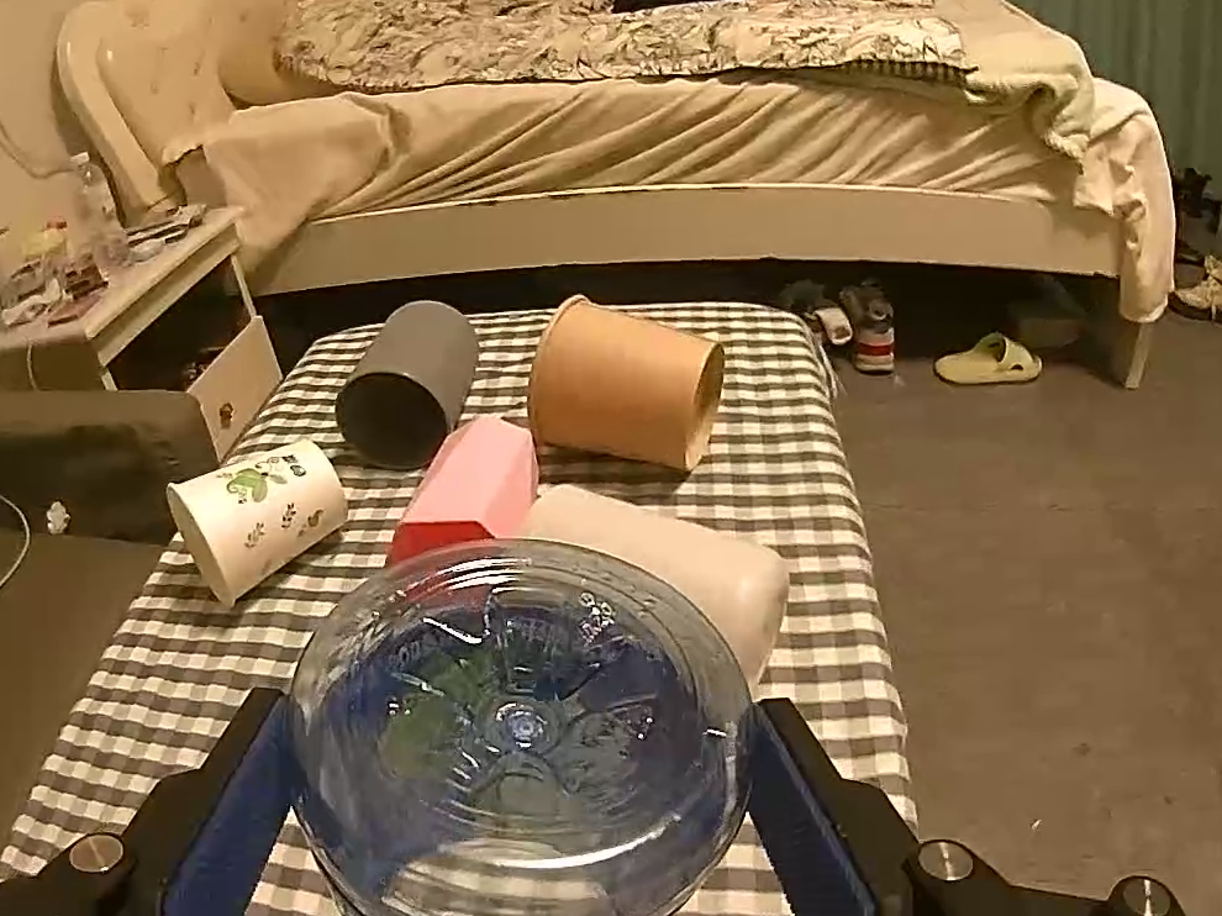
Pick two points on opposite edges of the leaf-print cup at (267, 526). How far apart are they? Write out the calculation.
Physical span ≈ 5.9 cm
Opposite edges: (237, 459), (284, 564)
Span in pixels = √((284 − 237)² + (564 − 459)²) = 115 px
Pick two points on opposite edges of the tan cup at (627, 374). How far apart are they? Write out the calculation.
Physical span ≈ 7.4 cm
Opposite edges: (607, 454), (642, 318)
Span in pixels = √((642 − 607)² + (454 − 318)²) = 140 px
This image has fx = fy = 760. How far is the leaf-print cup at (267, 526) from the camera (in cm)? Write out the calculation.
Distance from the camera = focal length × physical span ÷ span in pixels = 760 × 5.9 ÷ 115 = 39.0 cm
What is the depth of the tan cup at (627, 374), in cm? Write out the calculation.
Distance from the camera = focal length × physical span ÷ span in pixels = 760 × 7.4 ÷ 140 = 40.2 cm
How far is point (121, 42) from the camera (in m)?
1.196
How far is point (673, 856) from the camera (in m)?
0.095
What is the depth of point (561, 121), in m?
1.167
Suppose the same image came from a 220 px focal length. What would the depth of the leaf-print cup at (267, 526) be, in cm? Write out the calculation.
Distance from the camera = focal length × physical span ÷ span in pixels = 220 × 5.9 ÷ 115 = 11.3 cm
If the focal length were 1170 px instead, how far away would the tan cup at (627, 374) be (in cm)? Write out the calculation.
Distance from the camera = focal length × physical span ÷ span in pixels = 1170 × 7.4 ÷ 140 = 61.8 cm
